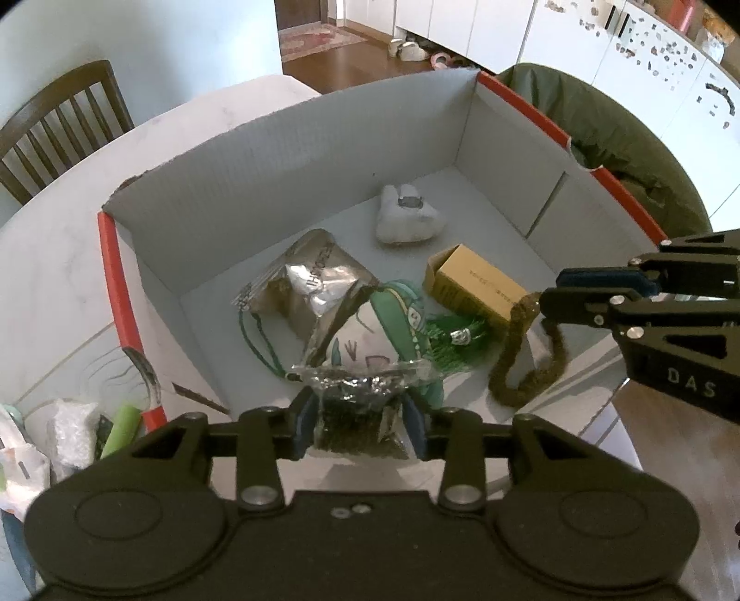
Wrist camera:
> What's the z-distance of the point at <565, 81> from the camera (inches)? Answer in JSON.
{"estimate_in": 13.9}
> Less than 40 inches from the camera: is that where the point at <299, 54> is? Answer in JSON.
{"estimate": false}
> Distance of the point at <155, 440> from the lens (inches)? Answer in JSON.
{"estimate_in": 2.8}
> What's the camera depth reading for the point at <380, 450> (inches)? Answer in JSON.
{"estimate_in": 5.0}
> What's the range from the camera to the point at <405, 260> (inches)? Answer in JSON.
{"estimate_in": 8.9}
> Report the depth value at the point at <409, 343>. Report lengths in inches. Answer in JSON.
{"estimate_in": 6.5}
